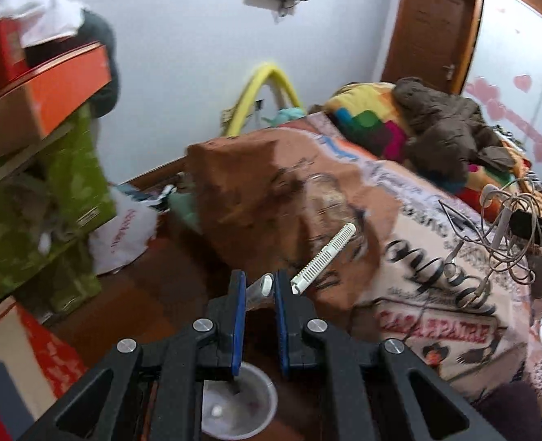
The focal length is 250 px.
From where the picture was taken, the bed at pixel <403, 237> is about 414 mm away.
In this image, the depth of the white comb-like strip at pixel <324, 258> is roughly 167 mm.
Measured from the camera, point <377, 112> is 814 mm away.
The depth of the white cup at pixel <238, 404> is 530 mm.
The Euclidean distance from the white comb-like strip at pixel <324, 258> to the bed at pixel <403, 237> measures 323 mm.
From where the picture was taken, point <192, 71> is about 927 mm away.
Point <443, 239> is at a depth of 427 mm.
